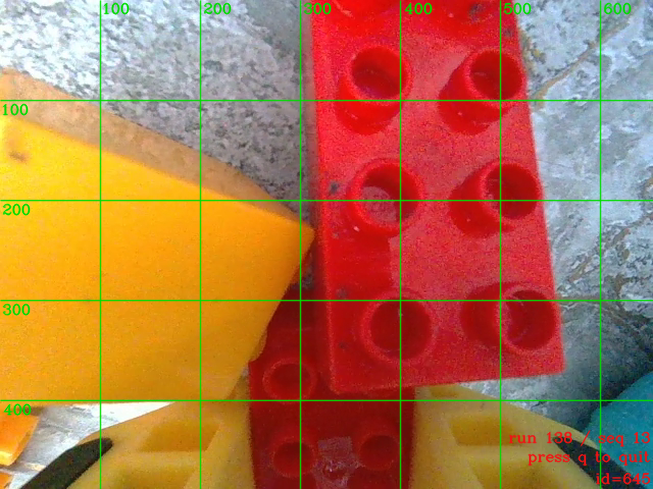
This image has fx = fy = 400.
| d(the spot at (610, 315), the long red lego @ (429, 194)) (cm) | 8 |
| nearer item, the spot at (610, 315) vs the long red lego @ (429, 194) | long red lego @ (429, 194) |
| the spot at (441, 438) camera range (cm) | 6 |
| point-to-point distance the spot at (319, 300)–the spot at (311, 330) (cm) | 1 |
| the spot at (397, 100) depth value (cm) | 5 |
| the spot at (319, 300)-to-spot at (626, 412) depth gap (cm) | 4 |
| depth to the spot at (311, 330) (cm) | 7 |
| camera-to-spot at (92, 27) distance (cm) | 7 |
